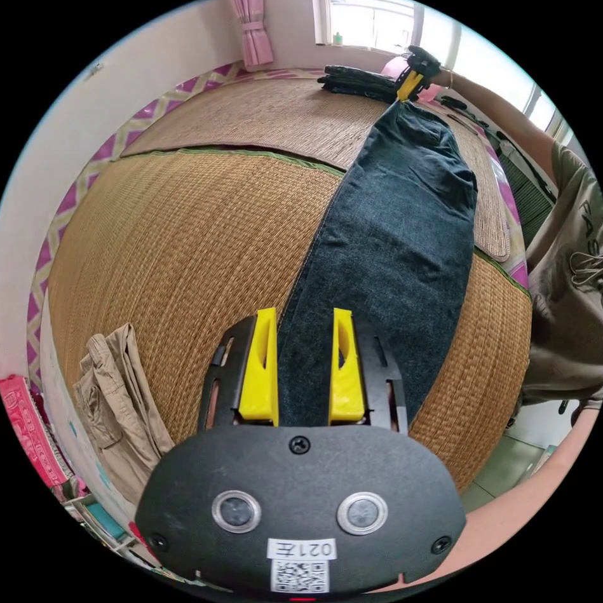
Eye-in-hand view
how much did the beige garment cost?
Can't tell its price from a photo.
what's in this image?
A gripper with yellow fingers is over a bed covered in woven mats, with dark denim pants stretched out, a person at the right side and beige clothing at the lower left.
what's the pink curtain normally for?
Covering a window for shade or privacy.
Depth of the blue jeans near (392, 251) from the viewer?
I'd say 220mm.
